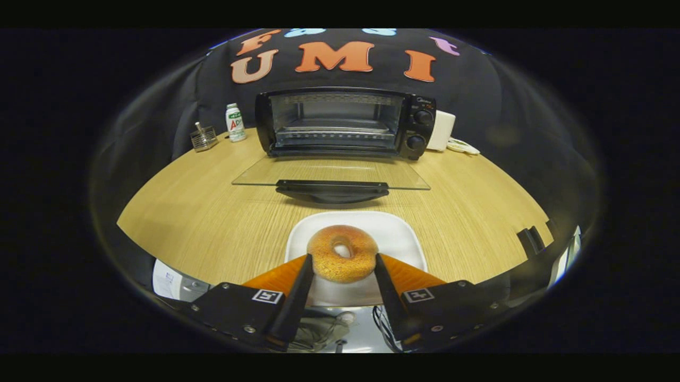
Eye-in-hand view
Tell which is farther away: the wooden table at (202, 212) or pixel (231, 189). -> In this photo, of the wooden table at (202, 212) and pixel (231, 189), the more distant one is pixel (231, 189).
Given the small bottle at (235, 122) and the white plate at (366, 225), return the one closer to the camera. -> Weighing the small bottle at (235, 122) against the white plate at (366, 225) for camera distance, the nearer is the white plate.
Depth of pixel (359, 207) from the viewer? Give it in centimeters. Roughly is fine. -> The depth at pixel (359, 207) is 26 centimeters.
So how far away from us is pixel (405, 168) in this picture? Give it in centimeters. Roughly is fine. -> The estimated depth of pixel (405, 168) from the camera is 36 centimeters.
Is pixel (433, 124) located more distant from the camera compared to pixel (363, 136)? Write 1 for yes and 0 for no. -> 0
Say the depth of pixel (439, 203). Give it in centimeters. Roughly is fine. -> The distance from the camera to pixel (439, 203) comes out to 27 centimeters.
